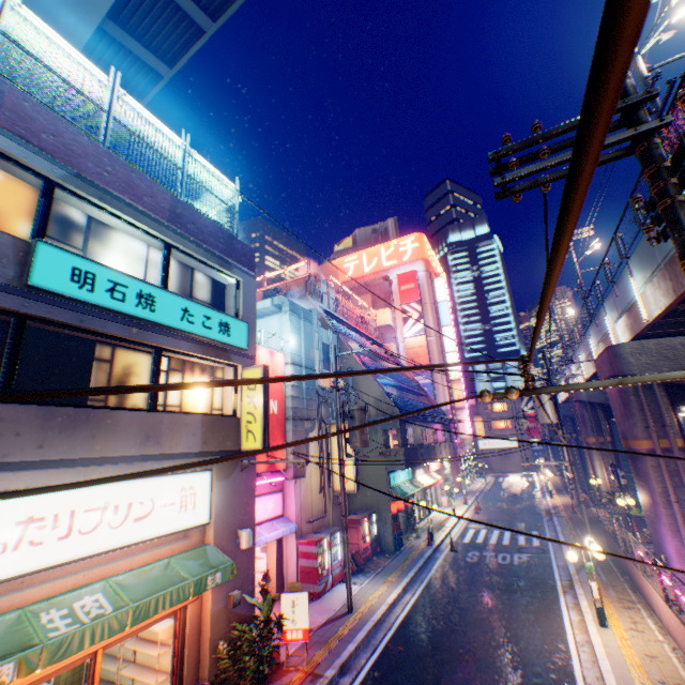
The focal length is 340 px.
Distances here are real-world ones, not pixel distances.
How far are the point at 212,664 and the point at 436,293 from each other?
42.8 meters

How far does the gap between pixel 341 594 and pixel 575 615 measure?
26.8 feet

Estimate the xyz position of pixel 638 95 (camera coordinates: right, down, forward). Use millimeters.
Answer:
(3451, -2877, 3994)

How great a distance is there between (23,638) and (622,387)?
20.2m

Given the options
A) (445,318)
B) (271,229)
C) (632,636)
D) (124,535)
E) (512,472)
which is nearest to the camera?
(124,535)

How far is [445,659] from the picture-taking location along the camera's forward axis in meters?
9.59

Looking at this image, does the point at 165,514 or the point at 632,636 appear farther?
the point at 632,636

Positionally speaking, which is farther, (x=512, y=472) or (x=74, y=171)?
(x=512, y=472)

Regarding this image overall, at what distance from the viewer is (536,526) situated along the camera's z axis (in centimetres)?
2267

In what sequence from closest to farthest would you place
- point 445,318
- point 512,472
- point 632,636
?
point 632,636, point 445,318, point 512,472

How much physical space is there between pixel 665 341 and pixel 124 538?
20.1m

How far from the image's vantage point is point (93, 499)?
21.9 ft

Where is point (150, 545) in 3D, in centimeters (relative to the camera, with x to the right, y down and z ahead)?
(-441, 465, 786)

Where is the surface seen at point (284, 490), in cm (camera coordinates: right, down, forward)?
(-258, 656, 1516)

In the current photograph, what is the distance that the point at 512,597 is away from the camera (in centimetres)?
1295

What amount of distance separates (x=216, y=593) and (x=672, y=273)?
51.2ft

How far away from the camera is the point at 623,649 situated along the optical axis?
9.16m

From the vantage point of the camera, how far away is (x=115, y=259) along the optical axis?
27.9ft

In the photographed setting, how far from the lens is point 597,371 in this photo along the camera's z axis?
1806 centimetres

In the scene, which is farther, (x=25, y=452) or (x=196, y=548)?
(x=196, y=548)

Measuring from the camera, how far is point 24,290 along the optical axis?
20.4 feet

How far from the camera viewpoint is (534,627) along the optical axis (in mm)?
10852

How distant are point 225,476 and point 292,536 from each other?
686 cm
